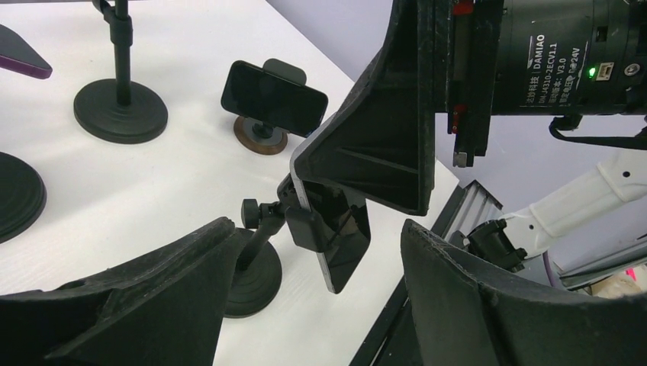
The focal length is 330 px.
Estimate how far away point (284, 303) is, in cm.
41.7
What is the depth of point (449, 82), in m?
0.120
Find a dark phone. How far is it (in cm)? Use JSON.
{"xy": [263, 97], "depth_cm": 48.5}
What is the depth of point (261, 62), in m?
0.692
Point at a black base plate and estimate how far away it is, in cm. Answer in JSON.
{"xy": [131, 123], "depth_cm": 44.2}
